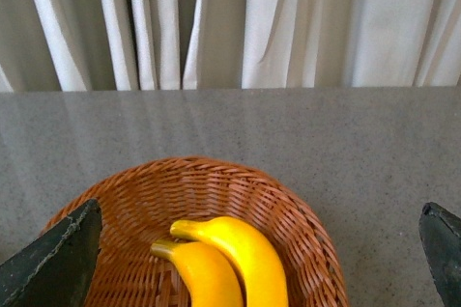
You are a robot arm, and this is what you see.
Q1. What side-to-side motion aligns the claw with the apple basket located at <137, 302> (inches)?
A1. 3.3 inches to the left

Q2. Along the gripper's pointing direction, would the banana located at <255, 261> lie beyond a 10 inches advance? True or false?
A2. False

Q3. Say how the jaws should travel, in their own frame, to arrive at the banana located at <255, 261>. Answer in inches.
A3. 0.5 inches to the right; 6.8 inches down; 5.2 inches forward

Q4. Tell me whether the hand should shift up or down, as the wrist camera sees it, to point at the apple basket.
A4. Down

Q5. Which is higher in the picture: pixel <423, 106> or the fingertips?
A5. Pixel <423, 106>

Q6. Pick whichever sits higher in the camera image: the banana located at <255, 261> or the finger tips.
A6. The finger tips

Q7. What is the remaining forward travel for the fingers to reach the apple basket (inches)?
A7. ~4.8 inches

